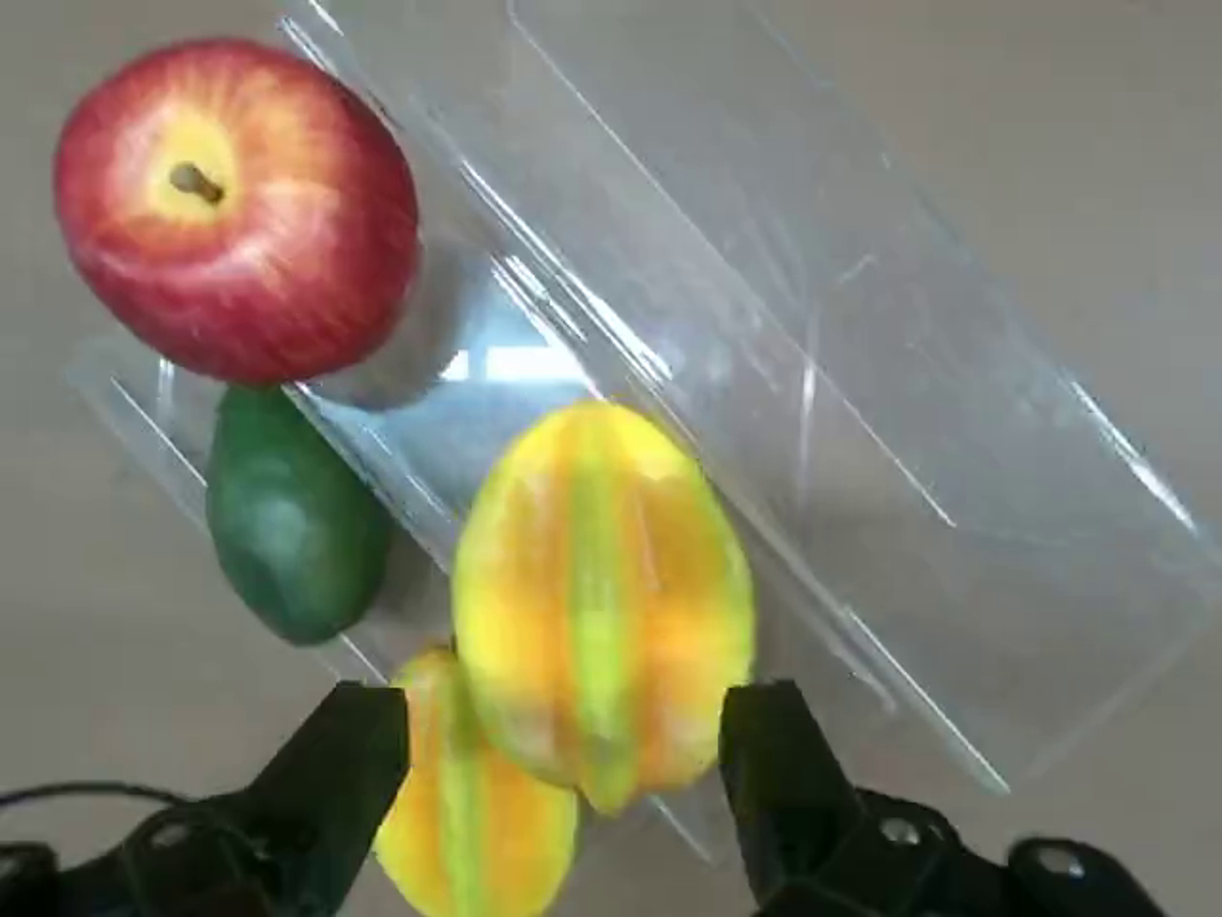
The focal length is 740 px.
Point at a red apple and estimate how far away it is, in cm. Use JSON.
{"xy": [235, 195], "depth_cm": 15.4}
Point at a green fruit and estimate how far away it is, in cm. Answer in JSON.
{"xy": [298, 530], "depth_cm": 23.6}
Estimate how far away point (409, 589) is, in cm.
32.0
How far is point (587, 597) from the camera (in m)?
0.17
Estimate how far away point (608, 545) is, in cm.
16.8
